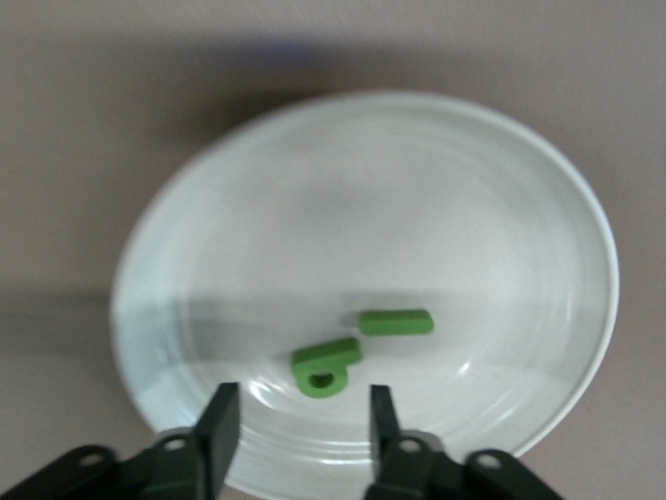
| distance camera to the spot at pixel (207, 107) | 15.7 cm |
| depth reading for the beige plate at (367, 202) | 17.1 cm |
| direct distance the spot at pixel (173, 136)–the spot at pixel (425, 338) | 13.7 cm |
